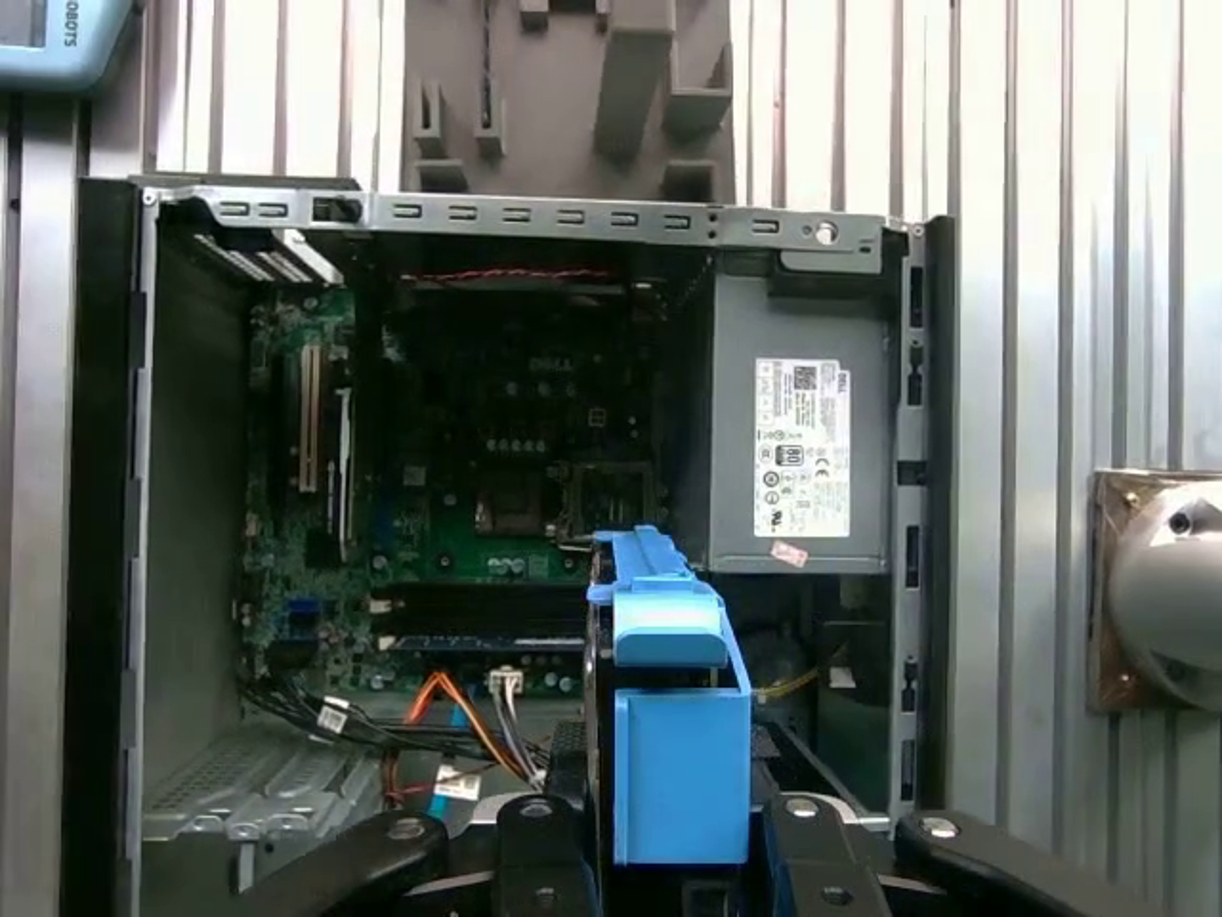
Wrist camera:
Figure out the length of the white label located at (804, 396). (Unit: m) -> 0.077m.
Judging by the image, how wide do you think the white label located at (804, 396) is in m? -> 0.042m.
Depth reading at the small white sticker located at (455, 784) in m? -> 0.412m.
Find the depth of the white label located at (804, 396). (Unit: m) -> 0.331m.
